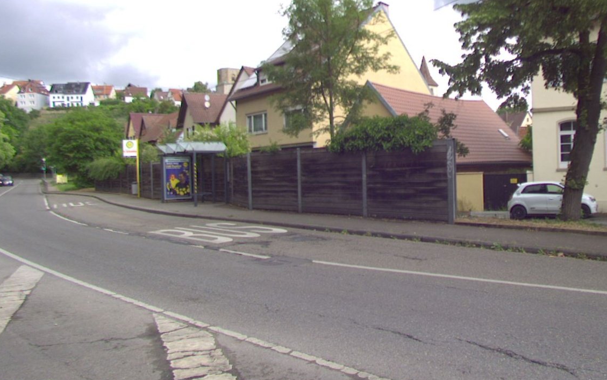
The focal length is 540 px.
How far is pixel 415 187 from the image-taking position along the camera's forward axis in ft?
45.4

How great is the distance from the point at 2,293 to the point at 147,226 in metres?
10.1

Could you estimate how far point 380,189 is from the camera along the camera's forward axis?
14.8 m

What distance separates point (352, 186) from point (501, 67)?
17.6ft

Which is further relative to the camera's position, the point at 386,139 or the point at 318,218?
the point at 318,218

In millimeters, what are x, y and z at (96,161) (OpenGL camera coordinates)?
(-18502, 2540, -50513)

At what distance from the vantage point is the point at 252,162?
1987 cm

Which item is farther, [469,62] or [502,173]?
[502,173]

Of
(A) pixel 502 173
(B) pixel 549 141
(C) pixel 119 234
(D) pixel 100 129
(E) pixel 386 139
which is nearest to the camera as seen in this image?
(E) pixel 386 139

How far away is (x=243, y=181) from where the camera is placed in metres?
20.8

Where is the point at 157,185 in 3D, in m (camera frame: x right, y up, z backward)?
(-7.88, 0.23, -30.30)

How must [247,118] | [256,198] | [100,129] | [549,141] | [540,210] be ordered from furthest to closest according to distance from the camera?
[100,129]
[247,118]
[549,141]
[540,210]
[256,198]

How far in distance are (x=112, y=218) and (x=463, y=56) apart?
1454 cm

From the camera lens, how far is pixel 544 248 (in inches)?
360

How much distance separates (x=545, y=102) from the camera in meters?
23.5

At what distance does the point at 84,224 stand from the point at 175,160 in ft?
24.7

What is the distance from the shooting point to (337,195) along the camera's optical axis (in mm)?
16218

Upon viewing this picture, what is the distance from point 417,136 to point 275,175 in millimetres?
6596

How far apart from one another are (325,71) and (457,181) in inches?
240

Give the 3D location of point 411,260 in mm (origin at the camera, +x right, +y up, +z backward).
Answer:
(1884, -1182, -9213)

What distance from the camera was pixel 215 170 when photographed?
84.3 feet

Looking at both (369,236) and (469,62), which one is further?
(469,62)

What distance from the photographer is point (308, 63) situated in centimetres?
1716
